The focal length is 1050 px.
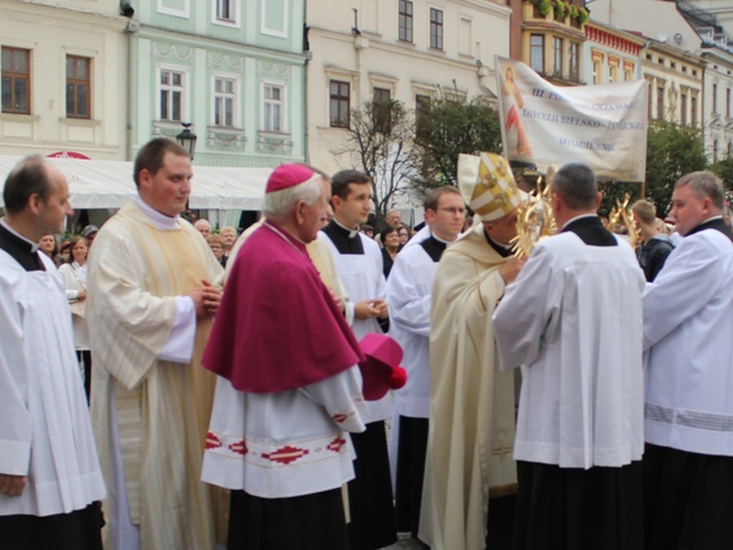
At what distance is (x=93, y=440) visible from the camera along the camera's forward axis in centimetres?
424

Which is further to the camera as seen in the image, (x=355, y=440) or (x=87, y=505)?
(x=355, y=440)

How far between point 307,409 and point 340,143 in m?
29.1

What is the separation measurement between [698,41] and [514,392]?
199 ft

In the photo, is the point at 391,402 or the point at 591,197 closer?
the point at 591,197

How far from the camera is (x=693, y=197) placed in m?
5.58

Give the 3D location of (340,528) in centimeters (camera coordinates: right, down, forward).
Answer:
(-11, 106, 436)

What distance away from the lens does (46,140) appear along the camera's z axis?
25202 mm

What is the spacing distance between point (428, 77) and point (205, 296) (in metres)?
33.3

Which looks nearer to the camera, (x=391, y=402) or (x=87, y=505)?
(x=87, y=505)

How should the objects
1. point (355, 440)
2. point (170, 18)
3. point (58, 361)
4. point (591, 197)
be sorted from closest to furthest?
1. point (58, 361)
2. point (591, 197)
3. point (355, 440)
4. point (170, 18)

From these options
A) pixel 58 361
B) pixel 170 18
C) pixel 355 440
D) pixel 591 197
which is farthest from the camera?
pixel 170 18

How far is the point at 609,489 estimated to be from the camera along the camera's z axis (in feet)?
15.7

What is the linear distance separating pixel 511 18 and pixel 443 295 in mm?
38663

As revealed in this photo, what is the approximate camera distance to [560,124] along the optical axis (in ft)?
26.5

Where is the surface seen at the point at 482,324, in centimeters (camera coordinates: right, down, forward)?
(61, 26, 548)

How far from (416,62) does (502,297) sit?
32197mm

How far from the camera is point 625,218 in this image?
5937 mm

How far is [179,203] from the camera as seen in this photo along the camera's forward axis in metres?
5.04

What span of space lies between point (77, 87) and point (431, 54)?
49.8 feet

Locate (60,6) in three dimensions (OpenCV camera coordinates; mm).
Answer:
(-7360, -6452, 25093)

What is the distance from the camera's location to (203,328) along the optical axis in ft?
16.4

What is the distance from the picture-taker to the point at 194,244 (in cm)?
519
